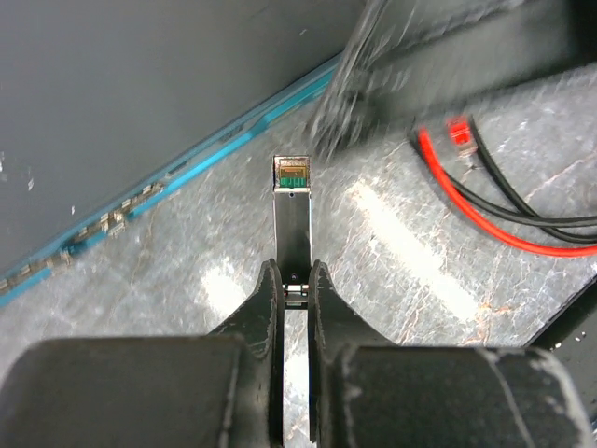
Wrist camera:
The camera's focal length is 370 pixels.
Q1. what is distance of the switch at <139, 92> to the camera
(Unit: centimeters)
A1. around 18.6 centimeters

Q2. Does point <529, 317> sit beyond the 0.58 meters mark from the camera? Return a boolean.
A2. false

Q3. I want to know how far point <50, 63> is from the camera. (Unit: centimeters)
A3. around 18.3 centimeters

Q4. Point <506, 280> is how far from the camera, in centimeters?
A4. around 24.8 centimeters

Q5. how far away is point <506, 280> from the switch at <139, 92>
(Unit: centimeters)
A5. around 25.4 centimeters

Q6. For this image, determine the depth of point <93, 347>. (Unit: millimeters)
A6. around 34 millimeters

